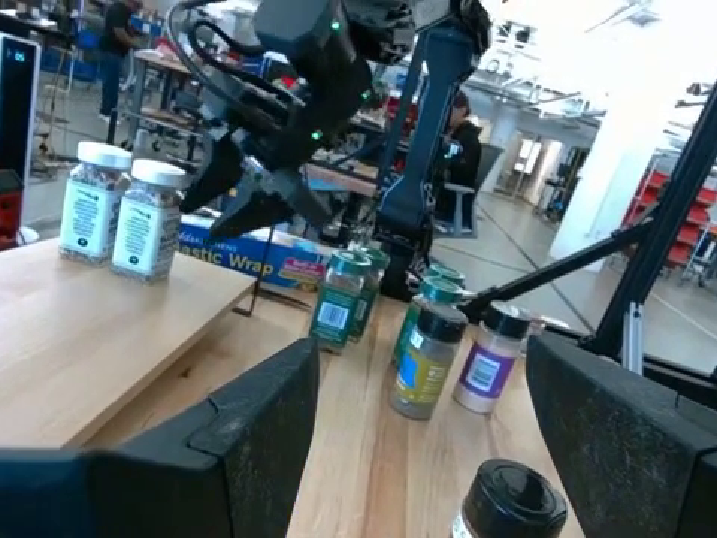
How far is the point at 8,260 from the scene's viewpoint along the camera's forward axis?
1.386 ft

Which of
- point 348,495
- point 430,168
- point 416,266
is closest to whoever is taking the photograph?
point 348,495

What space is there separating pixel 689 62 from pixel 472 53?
4.488m

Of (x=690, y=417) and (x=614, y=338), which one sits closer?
(x=690, y=417)

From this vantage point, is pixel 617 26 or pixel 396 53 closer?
pixel 396 53

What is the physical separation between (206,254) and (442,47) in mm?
417

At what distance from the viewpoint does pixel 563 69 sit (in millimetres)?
4388

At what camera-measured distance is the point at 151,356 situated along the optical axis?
35.4 cm

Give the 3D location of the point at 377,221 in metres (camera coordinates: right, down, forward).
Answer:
(0.029, -0.072, 0.744)

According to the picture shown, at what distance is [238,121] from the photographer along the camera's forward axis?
0.398 m

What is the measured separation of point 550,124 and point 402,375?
4.669 metres

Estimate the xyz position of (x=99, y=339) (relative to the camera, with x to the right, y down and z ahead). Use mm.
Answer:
(-188, 52, 355)

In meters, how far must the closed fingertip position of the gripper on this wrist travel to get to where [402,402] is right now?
0.364

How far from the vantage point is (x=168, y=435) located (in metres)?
0.063

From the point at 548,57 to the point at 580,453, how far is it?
505.1 cm

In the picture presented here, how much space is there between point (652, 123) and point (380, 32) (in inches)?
175.01

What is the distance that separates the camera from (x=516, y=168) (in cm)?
469.0

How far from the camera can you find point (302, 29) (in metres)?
0.351

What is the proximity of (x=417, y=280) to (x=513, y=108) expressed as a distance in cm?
432.3

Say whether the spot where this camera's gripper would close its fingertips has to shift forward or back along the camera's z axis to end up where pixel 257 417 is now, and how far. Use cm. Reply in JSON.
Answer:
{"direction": "back", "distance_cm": 4.0}

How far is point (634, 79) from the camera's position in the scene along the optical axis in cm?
408.1

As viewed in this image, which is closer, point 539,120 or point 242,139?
point 242,139

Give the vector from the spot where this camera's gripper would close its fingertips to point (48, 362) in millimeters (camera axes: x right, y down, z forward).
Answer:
(-214, 40, 207)

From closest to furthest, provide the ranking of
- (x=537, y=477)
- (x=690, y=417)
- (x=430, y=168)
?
(x=690, y=417), (x=537, y=477), (x=430, y=168)

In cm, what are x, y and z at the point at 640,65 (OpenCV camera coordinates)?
(242.0, -175.3, 406.2)

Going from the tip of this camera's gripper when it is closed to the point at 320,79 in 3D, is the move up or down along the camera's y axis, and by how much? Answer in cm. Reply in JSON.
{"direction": "up", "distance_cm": 17.5}

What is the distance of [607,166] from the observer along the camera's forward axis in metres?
4.118
